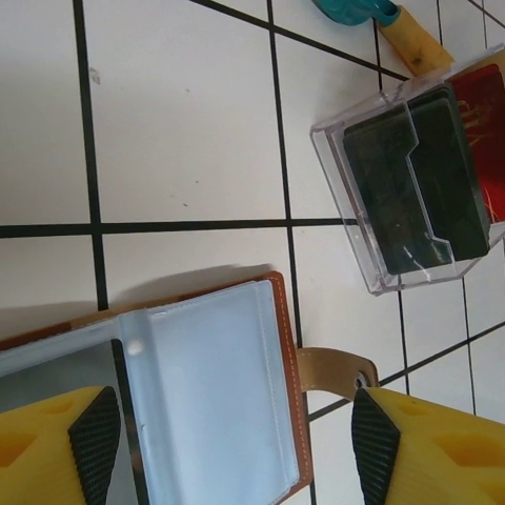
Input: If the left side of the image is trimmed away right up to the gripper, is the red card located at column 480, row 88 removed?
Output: no
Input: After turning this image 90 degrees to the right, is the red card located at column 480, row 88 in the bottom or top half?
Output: bottom
